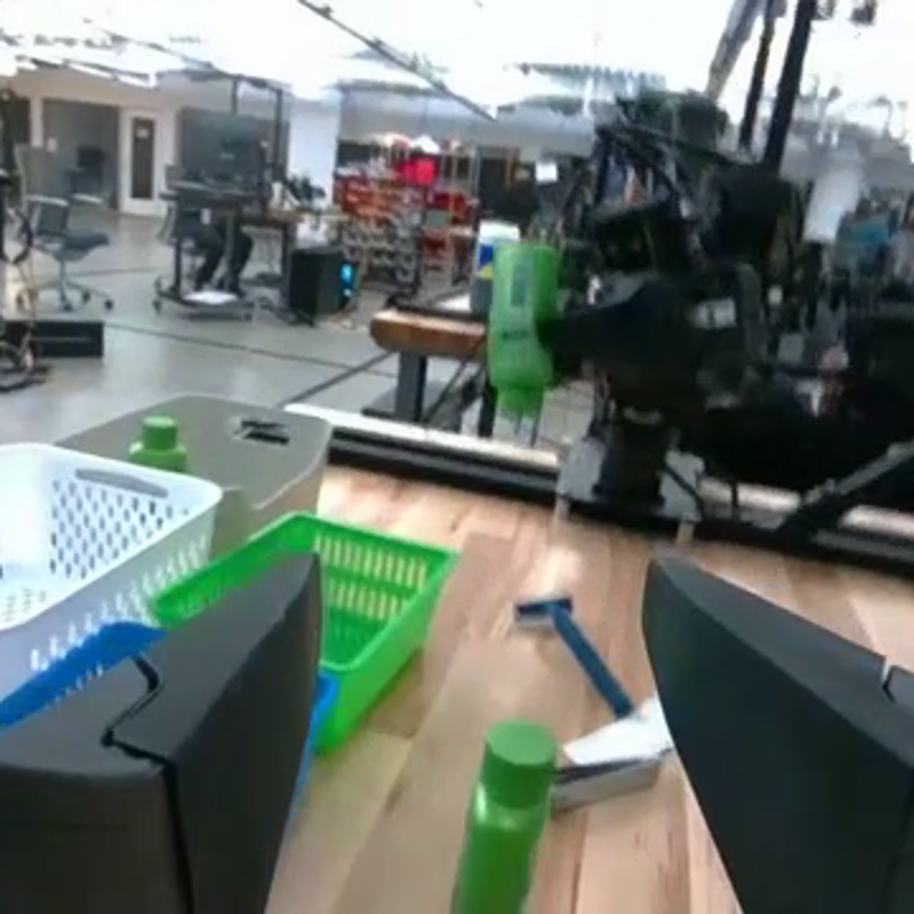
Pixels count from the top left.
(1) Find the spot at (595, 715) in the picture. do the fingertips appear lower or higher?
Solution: higher
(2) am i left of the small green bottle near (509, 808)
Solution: yes
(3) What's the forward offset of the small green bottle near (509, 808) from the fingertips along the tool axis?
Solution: 0.106m
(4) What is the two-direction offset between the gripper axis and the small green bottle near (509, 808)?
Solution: right by 0.018m, down by 0.131m
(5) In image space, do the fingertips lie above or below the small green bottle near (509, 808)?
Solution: above
